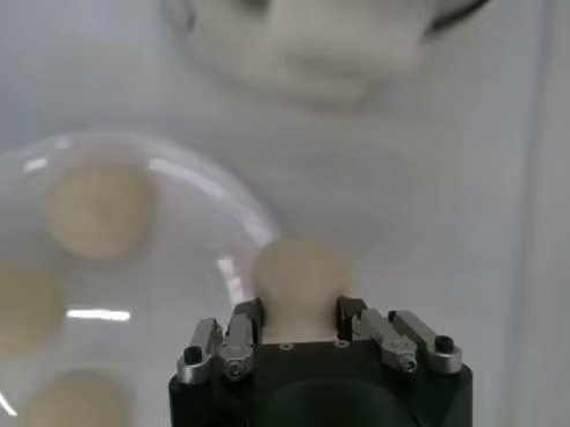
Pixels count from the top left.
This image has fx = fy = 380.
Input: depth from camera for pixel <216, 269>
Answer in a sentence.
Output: The distance between the lens and pixel <216, 269> is 14.0 inches.
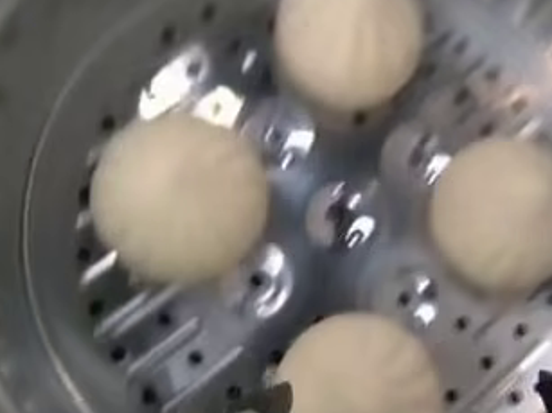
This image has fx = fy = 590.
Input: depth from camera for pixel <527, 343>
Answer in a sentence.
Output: The distance between the lens and pixel <527, 343> is 10.8 inches.
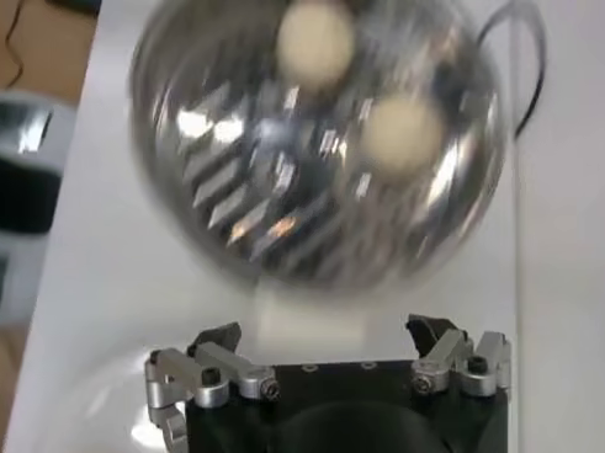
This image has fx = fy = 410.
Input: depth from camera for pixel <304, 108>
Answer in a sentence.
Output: The distance between the lens and pixel <304, 108> is 15.4 inches.
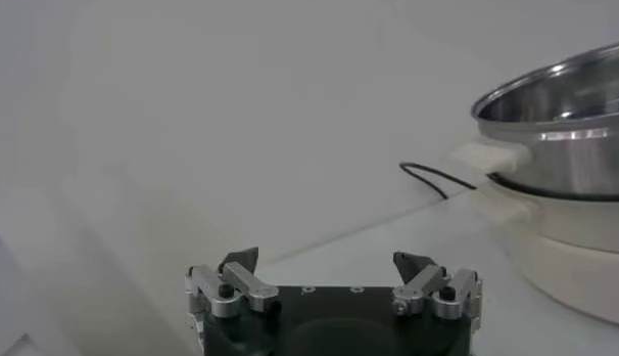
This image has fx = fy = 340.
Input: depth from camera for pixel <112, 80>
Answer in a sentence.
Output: The distance between the lens and pixel <112, 80> is 23.6 inches.
